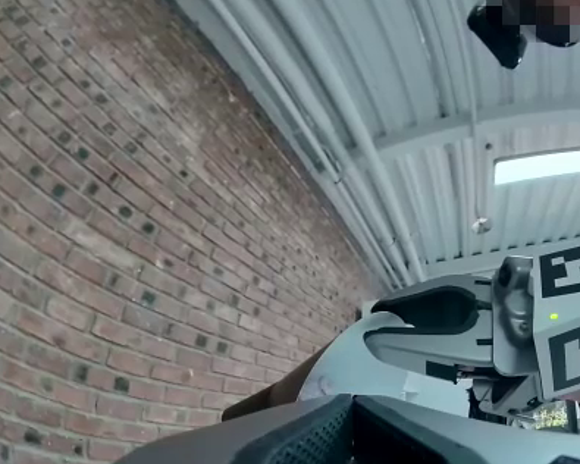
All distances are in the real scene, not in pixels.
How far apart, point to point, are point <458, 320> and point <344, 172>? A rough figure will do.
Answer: Just about 1.5 metres.
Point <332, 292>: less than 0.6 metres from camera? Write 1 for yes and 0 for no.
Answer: 0
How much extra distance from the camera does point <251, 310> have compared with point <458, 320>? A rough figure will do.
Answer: My estimate is 0.7 metres.
